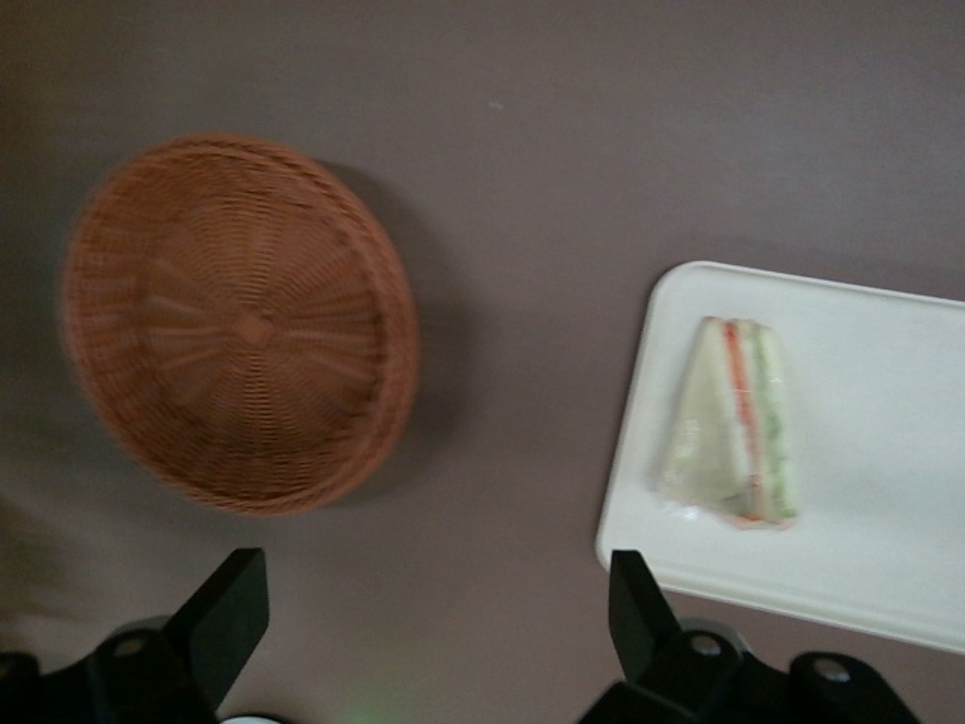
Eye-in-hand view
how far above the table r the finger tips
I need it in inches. 12.2
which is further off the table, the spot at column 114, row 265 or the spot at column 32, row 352 spot at column 114, row 265
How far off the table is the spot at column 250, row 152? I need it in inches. 1.9
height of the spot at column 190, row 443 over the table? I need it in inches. 1.0
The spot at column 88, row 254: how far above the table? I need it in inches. 1.8
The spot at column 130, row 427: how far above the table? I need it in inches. 1.7
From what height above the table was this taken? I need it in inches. 17.8
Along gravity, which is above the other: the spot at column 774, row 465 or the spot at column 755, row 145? spot at column 774, row 465
